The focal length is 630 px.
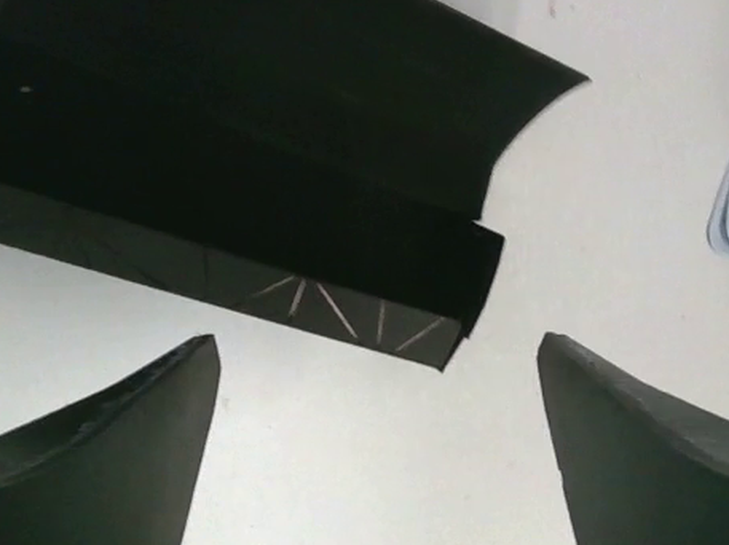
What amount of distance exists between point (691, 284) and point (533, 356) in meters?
0.075

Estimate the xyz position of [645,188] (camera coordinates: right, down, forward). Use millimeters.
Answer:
(109, -32, 237)

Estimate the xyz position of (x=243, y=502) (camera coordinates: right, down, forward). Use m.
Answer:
(-0.044, 0.085, 0.231)

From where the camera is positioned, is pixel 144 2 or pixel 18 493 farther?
pixel 144 2

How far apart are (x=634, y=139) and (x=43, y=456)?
220 mm

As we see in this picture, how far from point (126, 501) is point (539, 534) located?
0.709 ft

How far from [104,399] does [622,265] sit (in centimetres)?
20.2

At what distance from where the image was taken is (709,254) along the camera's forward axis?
0.824 feet

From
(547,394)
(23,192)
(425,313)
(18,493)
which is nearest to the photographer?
(18,493)

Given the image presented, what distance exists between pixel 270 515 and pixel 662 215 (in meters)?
0.190

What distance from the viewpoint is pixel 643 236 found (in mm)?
242

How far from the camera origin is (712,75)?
0.231 metres

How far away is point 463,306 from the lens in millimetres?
219

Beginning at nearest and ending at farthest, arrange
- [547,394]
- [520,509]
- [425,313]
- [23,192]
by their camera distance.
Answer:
[547,394] < [23,192] < [425,313] < [520,509]

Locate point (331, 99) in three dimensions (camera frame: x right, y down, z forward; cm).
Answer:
(-1.1, -5.6, 20.1)

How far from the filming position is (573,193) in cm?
23.0

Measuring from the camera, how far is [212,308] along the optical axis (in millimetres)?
210

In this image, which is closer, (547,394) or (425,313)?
(547,394)

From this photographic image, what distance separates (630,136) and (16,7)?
0.677 feet

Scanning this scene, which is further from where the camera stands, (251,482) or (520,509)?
(520,509)

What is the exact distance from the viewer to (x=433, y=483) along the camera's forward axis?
24.7cm

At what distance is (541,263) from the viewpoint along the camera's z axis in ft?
0.768

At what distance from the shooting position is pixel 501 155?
0.719 feet
